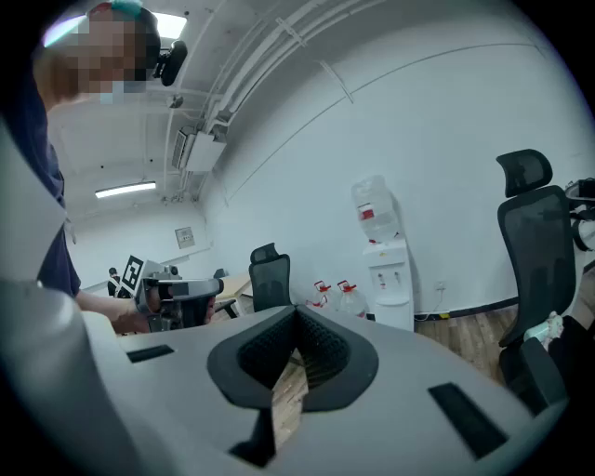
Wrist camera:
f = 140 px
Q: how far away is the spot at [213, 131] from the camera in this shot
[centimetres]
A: 170.9 centimetres.
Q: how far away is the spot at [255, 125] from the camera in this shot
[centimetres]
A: 170.8 centimetres.
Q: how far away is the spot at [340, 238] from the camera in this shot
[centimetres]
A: 135.5 centimetres.
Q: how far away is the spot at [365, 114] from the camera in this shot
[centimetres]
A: 90.9 centimetres.
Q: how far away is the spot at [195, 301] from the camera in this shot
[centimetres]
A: 19.2 centimetres.
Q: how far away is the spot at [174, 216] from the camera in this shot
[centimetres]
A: 322.7 centimetres.
